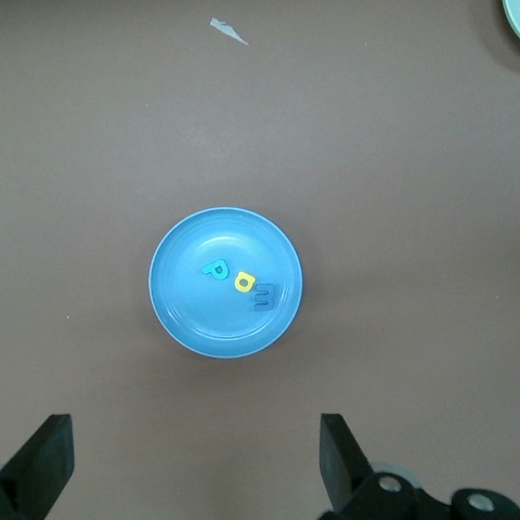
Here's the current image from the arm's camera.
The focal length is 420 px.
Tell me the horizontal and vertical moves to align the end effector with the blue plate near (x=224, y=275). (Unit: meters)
Right by 0.010 m / up by 0.013 m.
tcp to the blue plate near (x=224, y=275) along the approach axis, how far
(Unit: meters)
Roughly 0.393 m.
